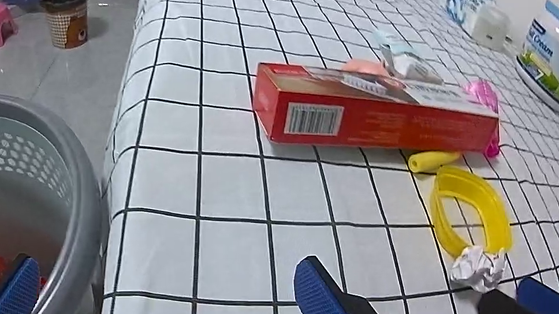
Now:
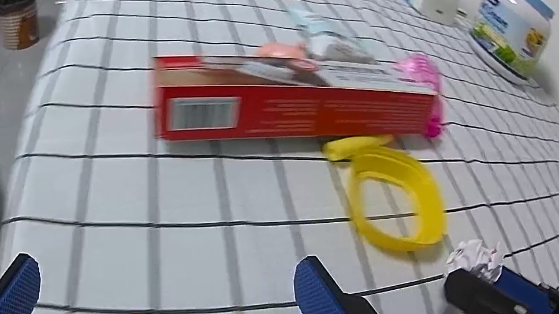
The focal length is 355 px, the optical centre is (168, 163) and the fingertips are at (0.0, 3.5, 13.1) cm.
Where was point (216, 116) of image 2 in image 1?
[324, 123]
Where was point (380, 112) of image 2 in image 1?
[454, 130]
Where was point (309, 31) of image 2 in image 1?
[391, 51]
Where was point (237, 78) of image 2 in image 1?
[342, 89]
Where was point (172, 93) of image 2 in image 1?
[286, 98]
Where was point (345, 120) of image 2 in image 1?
[427, 135]
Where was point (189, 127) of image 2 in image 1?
[300, 132]
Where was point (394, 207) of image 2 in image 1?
[464, 217]
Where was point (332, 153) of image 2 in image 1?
[414, 165]
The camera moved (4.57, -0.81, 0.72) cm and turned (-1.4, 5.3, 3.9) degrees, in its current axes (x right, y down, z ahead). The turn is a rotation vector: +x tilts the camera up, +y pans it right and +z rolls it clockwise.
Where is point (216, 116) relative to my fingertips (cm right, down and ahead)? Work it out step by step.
In image 1: (324, 123)
Lens distortion: too large to triangulate
Depth by eye ≈ 19.9 cm
Right of the camera = (x - centre x) * depth / focal length = (216 - 168) * 19.9 / 355 = 2.7 cm
Down from the camera = (y - centre y) * depth / focal length = (116 - 163) * 19.9 / 355 = -2.6 cm
From the fingertips = (right, down, depth) - fingertips = (2.7, -2.6, 19.9) - (0.0, 3.5, 13.1) = (2.7, -6.1, 6.8) cm
Between the fingers? no
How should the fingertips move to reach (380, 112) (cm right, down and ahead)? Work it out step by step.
In image 1: (454, 130)
Lens distortion: too large to triangulate
Depth by eye ≈ 21.0 cm
Right of the camera ≈ 14.5 cm
Down from the camera ≈ -3.5 cm
From the fingertips = (right, down, depth) - fingertips = (14.5, -3.5, 21.0) - (0.0, 3.5, 13.1) = (14.5, -7.0, 7.9) cm
Between the fingers? no
